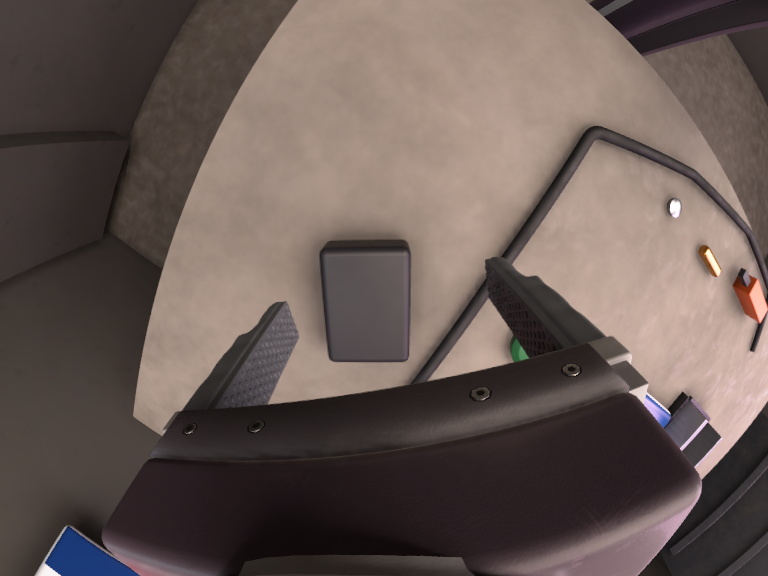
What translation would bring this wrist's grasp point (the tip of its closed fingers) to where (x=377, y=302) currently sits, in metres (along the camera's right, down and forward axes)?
(-0.009, 0.008, 0.152)

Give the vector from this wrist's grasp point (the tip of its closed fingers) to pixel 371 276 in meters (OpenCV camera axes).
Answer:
(-0.014, -0.018, 0.142)

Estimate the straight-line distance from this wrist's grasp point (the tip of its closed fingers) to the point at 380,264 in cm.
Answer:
14.1

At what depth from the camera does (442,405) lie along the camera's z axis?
0.214 ft

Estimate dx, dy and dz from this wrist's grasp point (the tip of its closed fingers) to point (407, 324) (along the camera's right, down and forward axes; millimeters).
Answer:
(22, 31, 162)

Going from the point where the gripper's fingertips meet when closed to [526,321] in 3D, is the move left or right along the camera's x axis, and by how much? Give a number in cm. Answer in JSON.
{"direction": "right", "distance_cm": 5.2}

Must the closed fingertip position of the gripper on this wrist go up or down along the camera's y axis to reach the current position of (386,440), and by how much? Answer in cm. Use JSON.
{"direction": "down", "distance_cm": 2.2}

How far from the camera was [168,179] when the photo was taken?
3.321ft

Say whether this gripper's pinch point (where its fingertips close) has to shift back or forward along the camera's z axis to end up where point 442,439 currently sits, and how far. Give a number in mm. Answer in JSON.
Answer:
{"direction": "back", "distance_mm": 129}

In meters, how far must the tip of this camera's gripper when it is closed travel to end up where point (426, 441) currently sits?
0.130

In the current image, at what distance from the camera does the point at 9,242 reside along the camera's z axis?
513mm

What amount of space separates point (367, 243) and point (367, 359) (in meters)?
0.124

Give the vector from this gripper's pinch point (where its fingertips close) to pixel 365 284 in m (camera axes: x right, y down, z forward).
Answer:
(-0.020, -0.010, 0.145)

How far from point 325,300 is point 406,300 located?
8.1 cm

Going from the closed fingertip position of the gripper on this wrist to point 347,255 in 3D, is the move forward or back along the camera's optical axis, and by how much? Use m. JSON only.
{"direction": "forward", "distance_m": 0.135}

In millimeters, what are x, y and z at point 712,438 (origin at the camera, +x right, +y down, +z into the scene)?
(685, 314, 420)

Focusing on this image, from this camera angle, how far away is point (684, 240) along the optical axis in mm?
349

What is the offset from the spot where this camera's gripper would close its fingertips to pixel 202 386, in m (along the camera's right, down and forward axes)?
(-0.071, 0.031, -0.073)

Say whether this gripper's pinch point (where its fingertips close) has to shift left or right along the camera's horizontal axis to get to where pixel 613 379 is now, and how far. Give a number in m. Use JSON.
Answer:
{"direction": "right", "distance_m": 0.045}

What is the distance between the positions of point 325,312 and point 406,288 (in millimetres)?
86
